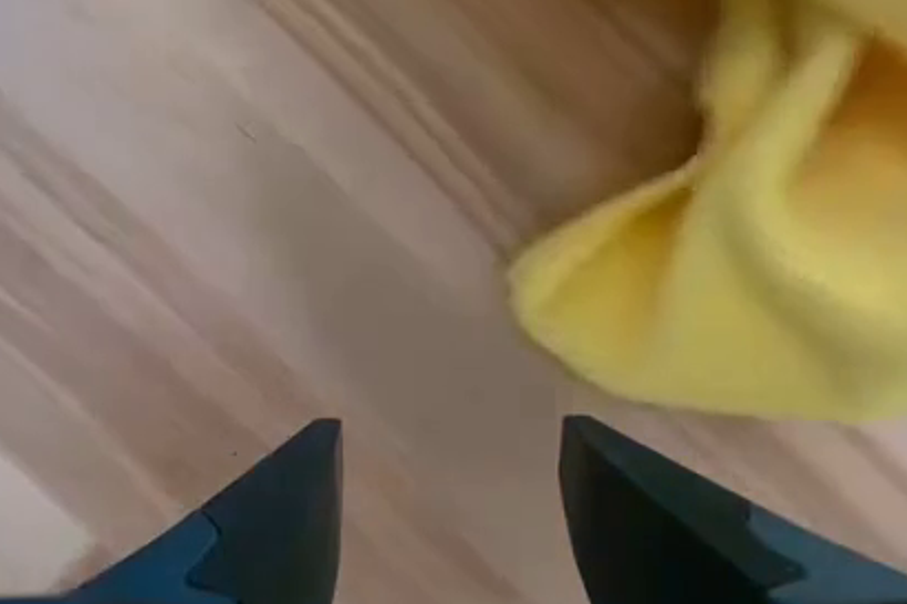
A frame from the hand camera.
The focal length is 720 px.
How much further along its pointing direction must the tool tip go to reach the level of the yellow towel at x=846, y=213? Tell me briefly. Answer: I'd say 3 cm.
